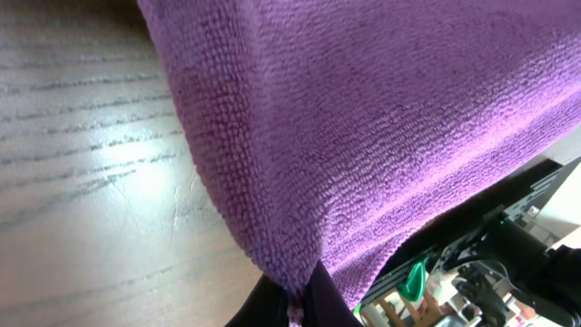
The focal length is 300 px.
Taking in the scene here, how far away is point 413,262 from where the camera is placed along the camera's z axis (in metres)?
0.339

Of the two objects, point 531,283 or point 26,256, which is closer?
point 26,256

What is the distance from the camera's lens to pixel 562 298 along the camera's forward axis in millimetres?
308

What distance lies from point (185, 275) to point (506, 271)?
15.06 inches

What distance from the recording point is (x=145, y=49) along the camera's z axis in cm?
10.3

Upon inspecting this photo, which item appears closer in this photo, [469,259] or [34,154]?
[34,154]

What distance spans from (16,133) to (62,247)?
0.058 m

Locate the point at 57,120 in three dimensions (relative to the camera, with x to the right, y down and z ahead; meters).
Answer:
(-0.082, -0.015, 0.102)

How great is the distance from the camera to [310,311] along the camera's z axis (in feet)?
0.199

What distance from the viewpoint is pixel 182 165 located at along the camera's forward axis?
13.7cm

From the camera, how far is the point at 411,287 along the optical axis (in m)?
0.369

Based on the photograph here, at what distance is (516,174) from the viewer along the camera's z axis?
42.8cm

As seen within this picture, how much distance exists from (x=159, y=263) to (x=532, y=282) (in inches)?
15.68

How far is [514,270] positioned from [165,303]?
1.277ft

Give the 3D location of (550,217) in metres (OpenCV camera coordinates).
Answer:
(2.824, 0.585, 3.187)

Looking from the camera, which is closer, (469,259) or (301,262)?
(301,262)

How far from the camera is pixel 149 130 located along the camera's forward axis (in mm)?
120

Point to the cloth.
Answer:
[362,135]
